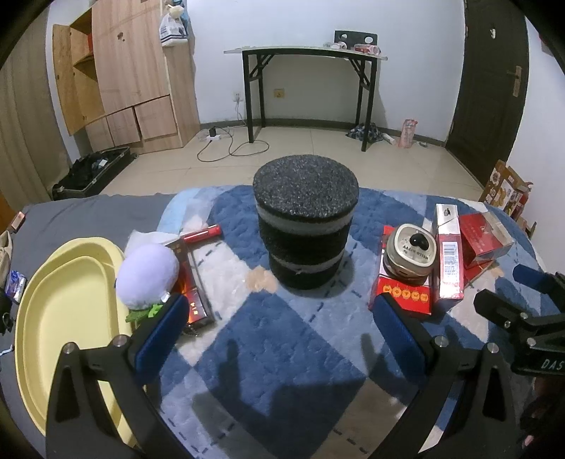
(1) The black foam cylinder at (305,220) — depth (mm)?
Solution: 120 millimetres.
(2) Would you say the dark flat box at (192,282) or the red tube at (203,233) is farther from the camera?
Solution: The red tube.
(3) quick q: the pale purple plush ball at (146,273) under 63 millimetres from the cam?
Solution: No.
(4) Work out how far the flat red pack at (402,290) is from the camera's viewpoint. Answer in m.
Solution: 0.163 metres.
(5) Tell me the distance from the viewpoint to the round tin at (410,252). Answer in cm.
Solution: 15.4 centimetres.
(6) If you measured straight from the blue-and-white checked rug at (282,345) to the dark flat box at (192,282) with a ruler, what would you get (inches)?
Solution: 3.7 inches.
